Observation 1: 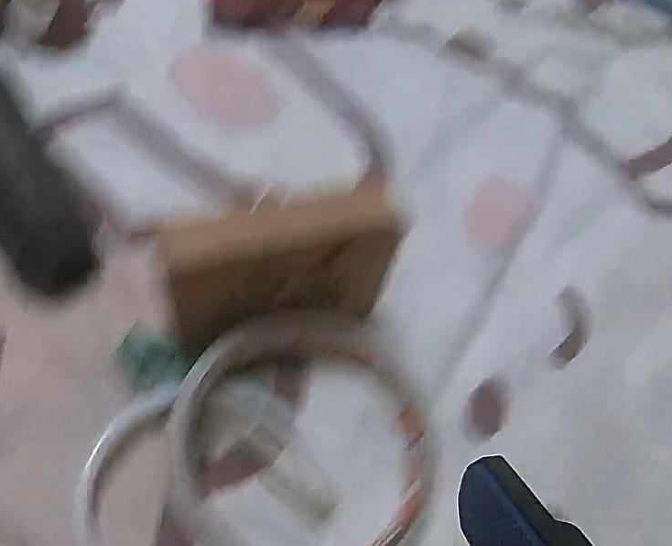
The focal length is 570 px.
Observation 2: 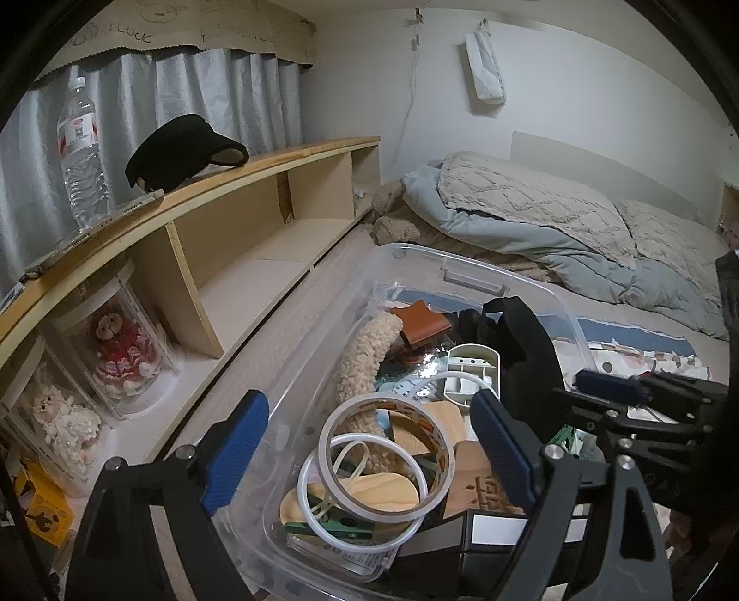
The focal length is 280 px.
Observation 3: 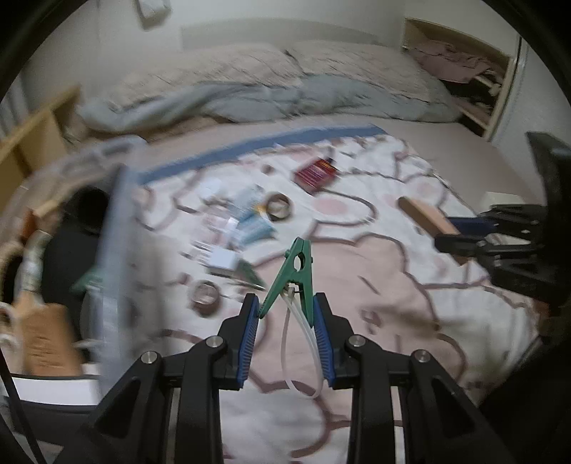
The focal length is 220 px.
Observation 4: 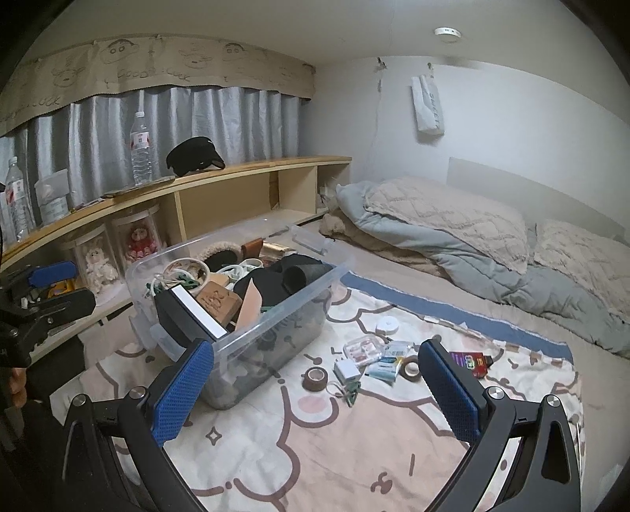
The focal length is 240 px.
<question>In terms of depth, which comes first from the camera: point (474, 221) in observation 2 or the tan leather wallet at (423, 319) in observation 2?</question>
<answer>The nearer one is the tan leather wallet at (423, 319) in observation 2.</answer>
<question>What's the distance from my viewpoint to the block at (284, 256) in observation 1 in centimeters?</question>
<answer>Its depth is about 16.4 cm.</answer>
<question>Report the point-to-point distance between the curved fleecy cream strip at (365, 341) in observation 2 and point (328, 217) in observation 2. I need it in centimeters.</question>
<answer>Estimated: 85.3 cm.</answer>
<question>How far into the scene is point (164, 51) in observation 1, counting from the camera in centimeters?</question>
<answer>I'd estimate 26.6 cm.</answer>
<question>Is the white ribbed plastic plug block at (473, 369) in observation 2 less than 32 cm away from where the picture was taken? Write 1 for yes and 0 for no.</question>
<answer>1</answer>
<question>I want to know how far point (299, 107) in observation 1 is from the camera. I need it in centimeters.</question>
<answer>That's 26.0 cm.</answer>
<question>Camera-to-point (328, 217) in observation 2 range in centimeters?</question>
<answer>Around 97.4 cm.</answer>
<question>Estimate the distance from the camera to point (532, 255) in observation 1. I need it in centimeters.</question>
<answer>Roughly 23.8 cm from the viewpoint.</answer>
